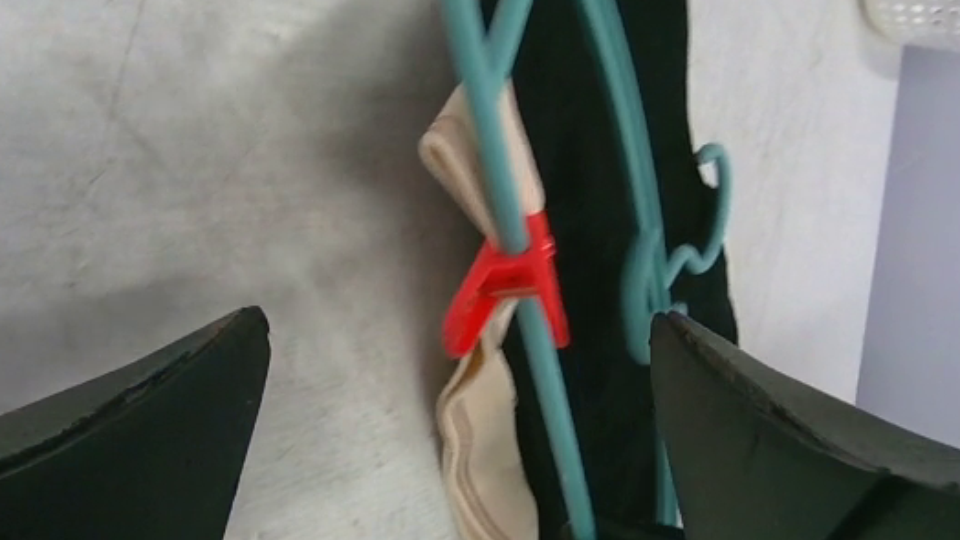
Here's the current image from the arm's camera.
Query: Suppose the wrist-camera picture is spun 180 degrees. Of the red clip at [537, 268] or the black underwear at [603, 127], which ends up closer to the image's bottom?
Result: The black underwear
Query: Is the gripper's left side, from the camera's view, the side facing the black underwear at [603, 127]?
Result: No
